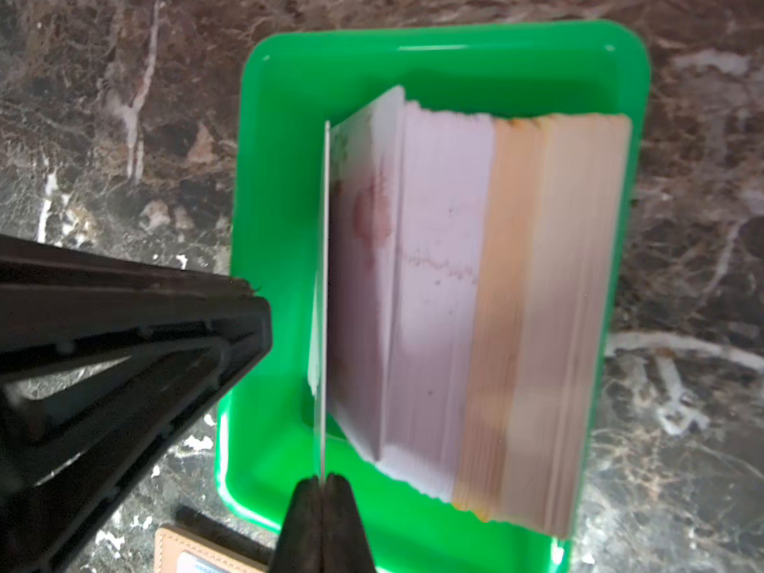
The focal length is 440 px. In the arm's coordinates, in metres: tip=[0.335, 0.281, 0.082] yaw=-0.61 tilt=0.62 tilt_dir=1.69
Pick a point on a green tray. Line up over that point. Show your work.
Green tray: at (487, 569)
Going straight down, the gripper lands at: (355, 449)
Error right in the image ≈ 0.033 m
Error up in the image ≈ -0.027 m
Image right, in the arm's axes = (cos(yaw), sin(yaw)) = (cos(-0.61), sin(-0.61)) = (0.820, -0.573)
Image up, in the arm's axes = (-sin(yaw), cos(yaw)) = (0.573, 0.820)
Move = error right · image right + error up · image up = 0.033 · (0.820, -0.573) + (-0.027) · (0.573, 0.820) = (0.012, -0.041) m
Goal = tip + move = (0.335, 0.281) + (0.012, -0.041) = (0.347, 0.240) m
Length of the move = √(0.012² + (-0.041)²) = 0.043 m
Lined up already (within 0.02 m)? 0.043 ≥ 0.02, so no
